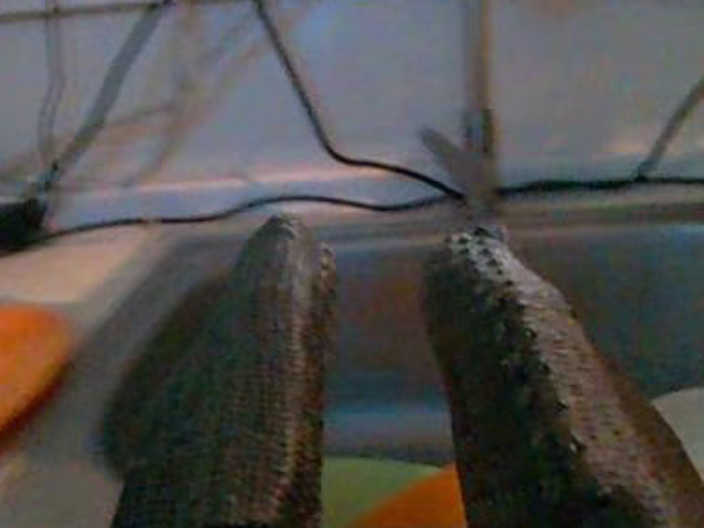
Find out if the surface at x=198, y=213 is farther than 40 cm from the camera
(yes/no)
yes
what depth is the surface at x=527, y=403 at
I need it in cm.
around 6.9 cm
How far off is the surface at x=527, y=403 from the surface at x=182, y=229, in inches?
around 23.8 in
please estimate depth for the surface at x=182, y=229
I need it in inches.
around 25.5 in
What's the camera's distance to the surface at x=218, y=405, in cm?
around 6.6 cm
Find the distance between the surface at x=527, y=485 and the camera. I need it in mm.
around 67 mm
